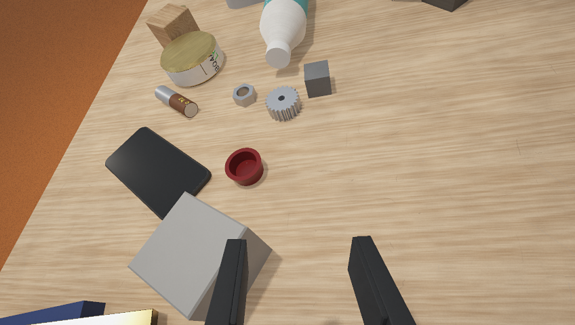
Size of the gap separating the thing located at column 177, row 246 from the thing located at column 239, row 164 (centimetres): 3.6
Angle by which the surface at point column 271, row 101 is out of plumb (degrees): 90
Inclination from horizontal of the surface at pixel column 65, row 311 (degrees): 0
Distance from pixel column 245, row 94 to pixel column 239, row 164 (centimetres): 10.9
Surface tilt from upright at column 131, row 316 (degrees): 67
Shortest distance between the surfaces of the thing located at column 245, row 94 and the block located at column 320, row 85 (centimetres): 6.6
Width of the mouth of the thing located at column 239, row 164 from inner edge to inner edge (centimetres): 3.0
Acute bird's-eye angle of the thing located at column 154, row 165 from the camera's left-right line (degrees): 38
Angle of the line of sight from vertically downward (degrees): 34
